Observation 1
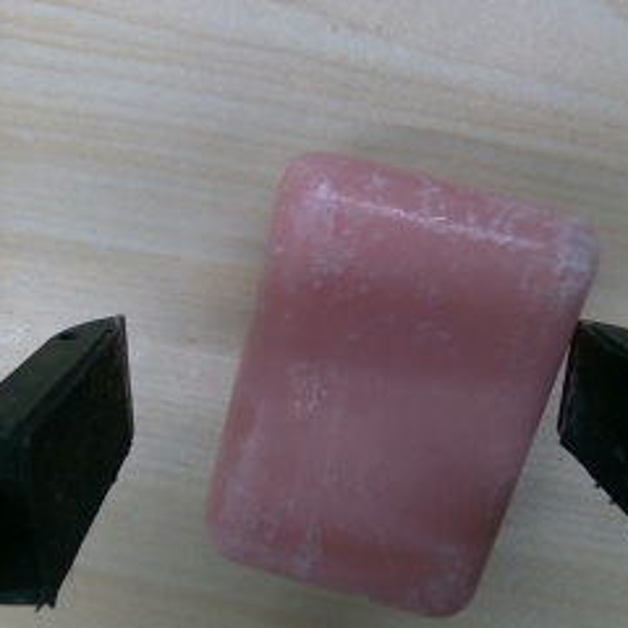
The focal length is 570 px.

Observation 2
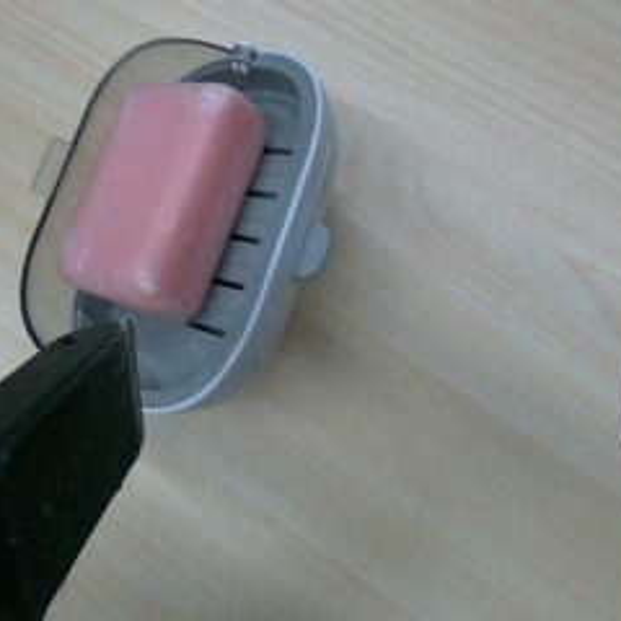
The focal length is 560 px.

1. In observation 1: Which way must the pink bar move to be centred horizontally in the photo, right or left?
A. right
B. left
B.
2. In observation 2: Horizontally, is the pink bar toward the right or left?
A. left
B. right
A.
